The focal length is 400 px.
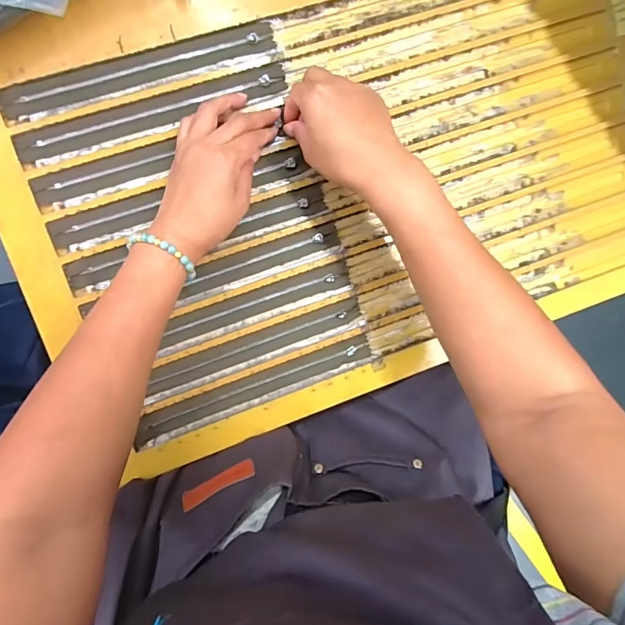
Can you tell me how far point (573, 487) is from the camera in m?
0.26

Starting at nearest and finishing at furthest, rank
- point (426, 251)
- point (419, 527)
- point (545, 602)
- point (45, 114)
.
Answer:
1. point (545, 602)
2. point (419, 527)
3. point (426, 251)
4. point (45, 114)

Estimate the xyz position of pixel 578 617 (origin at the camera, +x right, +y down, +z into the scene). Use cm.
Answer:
(12.1, 13.8, 21.0)

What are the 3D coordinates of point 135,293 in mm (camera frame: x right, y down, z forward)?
(-133, -16, 292)

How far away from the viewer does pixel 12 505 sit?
21.8cm

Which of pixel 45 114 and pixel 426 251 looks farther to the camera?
pixel 45 114

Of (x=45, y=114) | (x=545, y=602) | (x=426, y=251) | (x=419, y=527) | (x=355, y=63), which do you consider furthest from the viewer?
(x=355, y=63)

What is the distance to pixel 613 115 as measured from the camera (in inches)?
17.73

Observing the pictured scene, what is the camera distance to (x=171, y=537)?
1.183ft

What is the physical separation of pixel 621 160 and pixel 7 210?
0.64m

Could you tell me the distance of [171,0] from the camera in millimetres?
342

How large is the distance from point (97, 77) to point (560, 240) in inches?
20.26

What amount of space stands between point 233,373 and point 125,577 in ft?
0.61

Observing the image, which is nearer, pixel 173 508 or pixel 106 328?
pixel 106 328

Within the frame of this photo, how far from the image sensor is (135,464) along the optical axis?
0.41 metres

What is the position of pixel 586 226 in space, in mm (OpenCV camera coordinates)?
(307, -101, 467)

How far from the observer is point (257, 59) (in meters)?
0.37

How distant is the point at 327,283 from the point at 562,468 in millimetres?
239

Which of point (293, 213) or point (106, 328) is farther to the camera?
point (293, 213)

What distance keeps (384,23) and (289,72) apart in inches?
4.34

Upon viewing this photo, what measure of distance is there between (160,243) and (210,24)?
0.22 metres

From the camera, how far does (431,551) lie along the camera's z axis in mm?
243

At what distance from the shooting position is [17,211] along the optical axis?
0.34m
